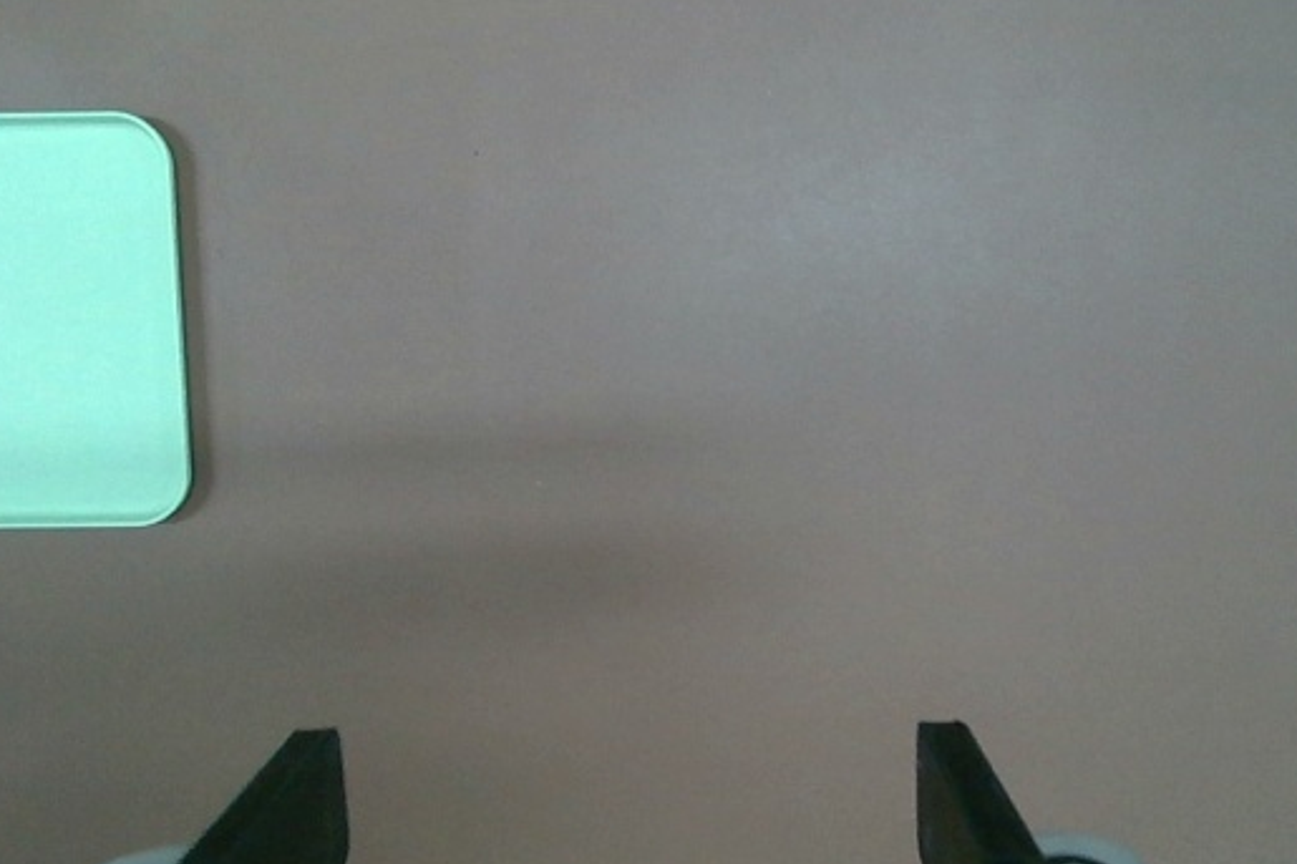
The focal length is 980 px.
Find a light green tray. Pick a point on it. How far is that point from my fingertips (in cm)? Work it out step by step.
Where the fingertips would meet: pixel (632, 739), depth ≈ 16.4 cm
Light green tray: pixel (31, 260), depth ≈ 62.3 cm
Forward = object depth - fingertip depth = 62.3 - 16.4 = 45.9 cm
Right of the fingertips ≈ -41.8 cm
Down from the fingertips ≈ -14.0 cm
Straight-line distance = √(forward² + right² + down²) = √(45.9² + (-41.8)² + (-14.0)²) = 63.6 cm
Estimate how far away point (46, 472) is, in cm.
63.5
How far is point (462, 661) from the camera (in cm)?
65.1
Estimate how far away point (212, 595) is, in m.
0.648
